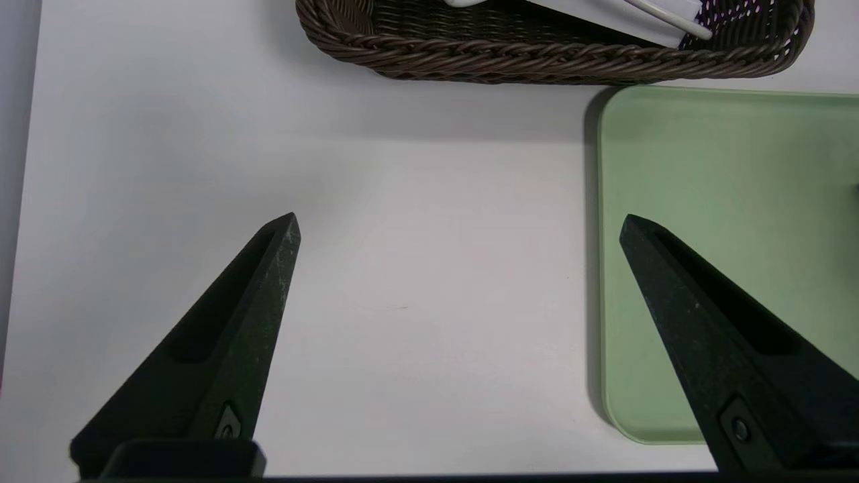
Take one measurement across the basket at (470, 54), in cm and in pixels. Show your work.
Real size ≈ 28.0 cm
Opposite edges: (313, 42), (805, 42)
Size in the image = 805 - 313 = 492 px
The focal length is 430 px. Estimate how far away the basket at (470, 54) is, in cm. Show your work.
Depth = focal length * real size / size in the image = 430 * 28.0 / 492 = 24.5 cm
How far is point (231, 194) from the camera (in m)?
0.321
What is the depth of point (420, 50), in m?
0.237
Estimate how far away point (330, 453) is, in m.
0.305
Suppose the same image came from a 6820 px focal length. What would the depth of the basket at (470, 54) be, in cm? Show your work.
Depth = focal length * real size / size in the image = 6820 * 28.0 / 492 = 388.1 cm
